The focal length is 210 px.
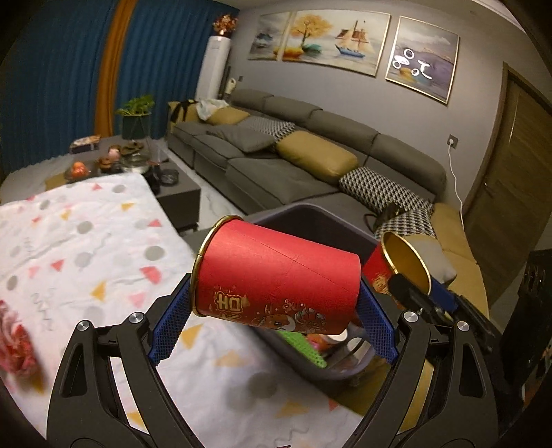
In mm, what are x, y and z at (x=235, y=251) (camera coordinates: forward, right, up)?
(103, -19, -16)

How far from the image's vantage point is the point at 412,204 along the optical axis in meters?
1.087

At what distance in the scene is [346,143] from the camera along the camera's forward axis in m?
1.632

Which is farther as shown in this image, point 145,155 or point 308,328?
point 145,155

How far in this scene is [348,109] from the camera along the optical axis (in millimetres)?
1702

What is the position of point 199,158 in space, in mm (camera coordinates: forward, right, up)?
(1782, -671, 560)

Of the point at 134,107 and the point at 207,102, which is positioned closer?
the point at 134,107

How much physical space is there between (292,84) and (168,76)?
6.019ft

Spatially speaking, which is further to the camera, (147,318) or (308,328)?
(308,328)

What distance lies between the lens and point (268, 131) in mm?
1786

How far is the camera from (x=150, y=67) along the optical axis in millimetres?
1953

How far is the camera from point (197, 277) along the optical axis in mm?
97

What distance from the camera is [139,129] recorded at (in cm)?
93.0

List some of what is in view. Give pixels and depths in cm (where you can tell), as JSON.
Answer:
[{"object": "red paper cup", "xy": [276, 279], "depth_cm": 9.9}, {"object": "blurred red wrapper", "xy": [16, 348]}, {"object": "patterned cloth", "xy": [86, 241]}]

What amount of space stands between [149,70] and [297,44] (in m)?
2.017

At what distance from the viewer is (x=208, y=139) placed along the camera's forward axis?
171.0 centimetres

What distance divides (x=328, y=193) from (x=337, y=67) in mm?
1390

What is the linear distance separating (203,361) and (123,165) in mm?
841
